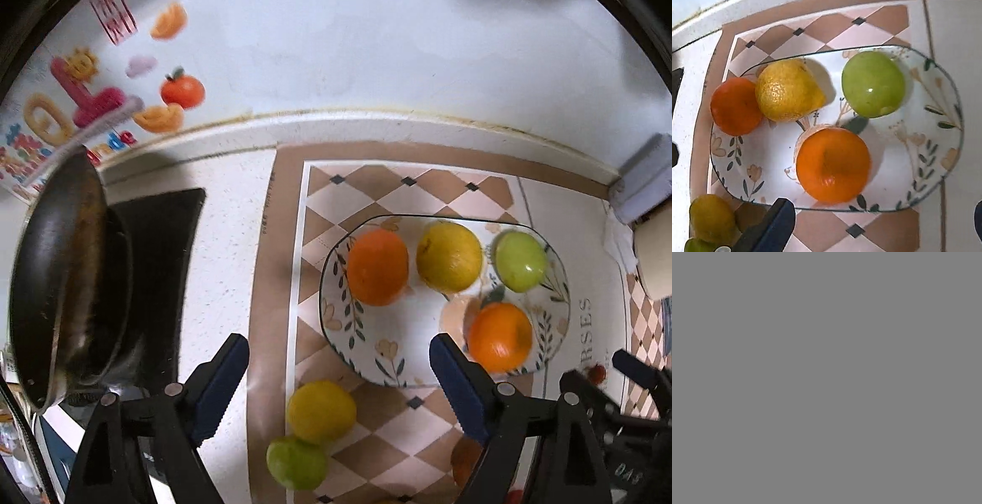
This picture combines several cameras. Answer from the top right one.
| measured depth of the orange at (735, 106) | 0.240 m |
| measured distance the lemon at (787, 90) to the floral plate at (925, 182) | 0.145 m |
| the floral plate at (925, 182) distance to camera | 0.188 m |
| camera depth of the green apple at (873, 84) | 0.194 m |
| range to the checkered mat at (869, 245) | 0.212 m |
